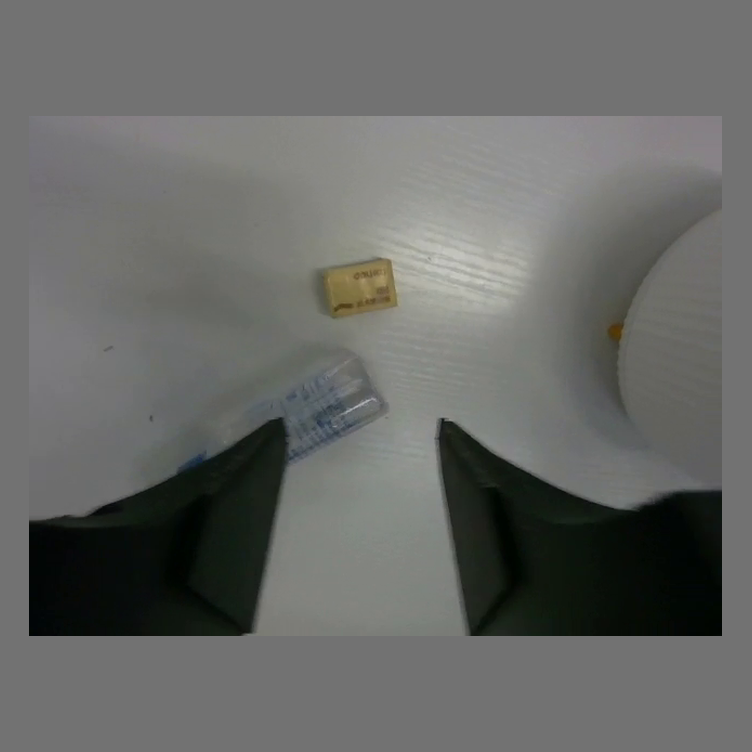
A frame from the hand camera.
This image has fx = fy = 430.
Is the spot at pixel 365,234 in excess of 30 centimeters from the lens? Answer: No
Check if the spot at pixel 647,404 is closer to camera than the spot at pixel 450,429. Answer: No
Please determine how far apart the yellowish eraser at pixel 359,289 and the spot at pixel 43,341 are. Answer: It comes to 15.1 centimeters.
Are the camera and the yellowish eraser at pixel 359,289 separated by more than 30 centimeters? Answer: No
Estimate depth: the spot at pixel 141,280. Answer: Its depth is about 19.4 centimeters.
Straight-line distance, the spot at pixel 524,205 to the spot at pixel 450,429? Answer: About 13.2 centimeters, straight-line.
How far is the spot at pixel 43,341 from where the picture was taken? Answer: Depth: 19.7 centimeters.
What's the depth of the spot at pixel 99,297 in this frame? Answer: Looks like 19.4 centimeters.
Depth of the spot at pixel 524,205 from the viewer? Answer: About 20.3 centimeters.
